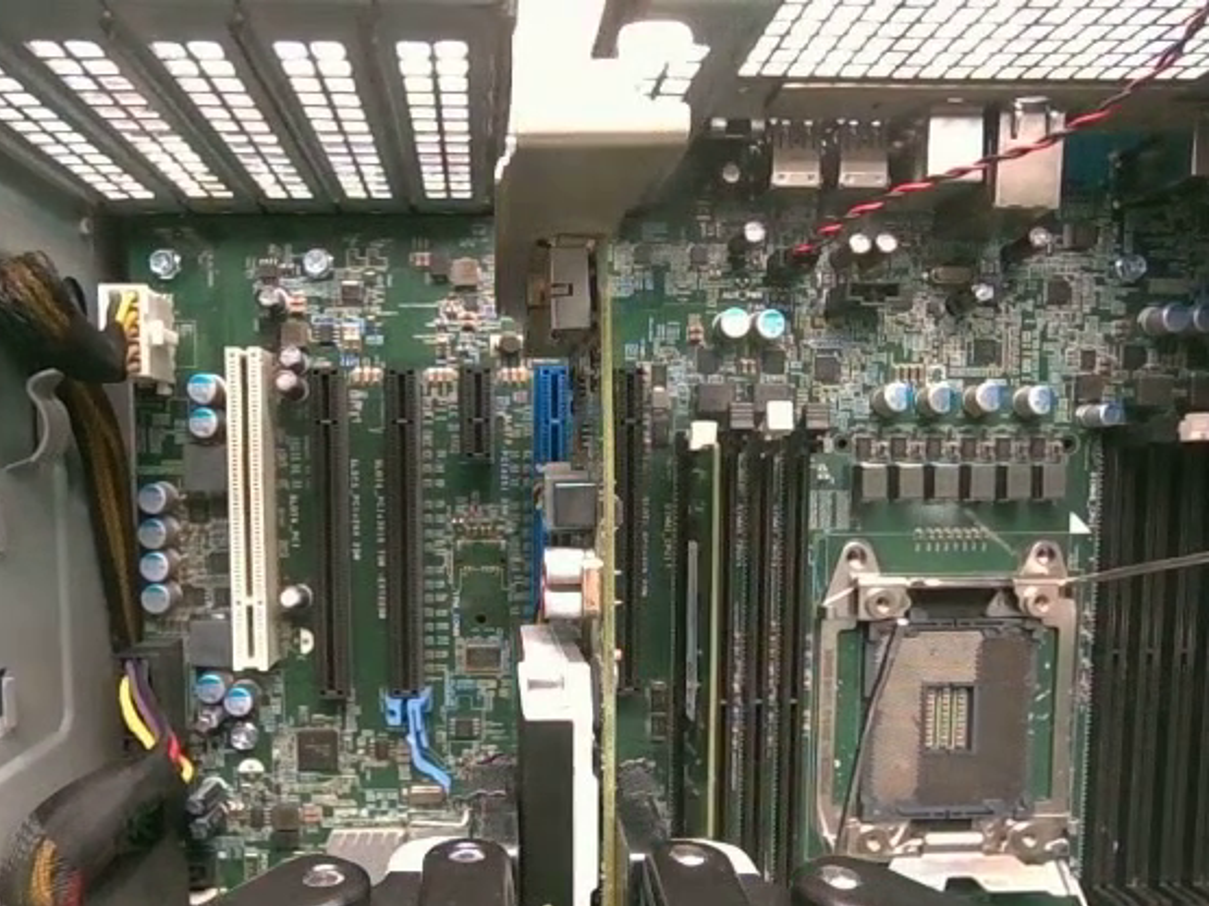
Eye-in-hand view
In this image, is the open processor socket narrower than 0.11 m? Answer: yes
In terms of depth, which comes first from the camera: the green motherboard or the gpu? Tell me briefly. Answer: The closer one is the gpu.
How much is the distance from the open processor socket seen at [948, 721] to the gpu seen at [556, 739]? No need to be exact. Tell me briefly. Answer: Straight line: 0.17 m.
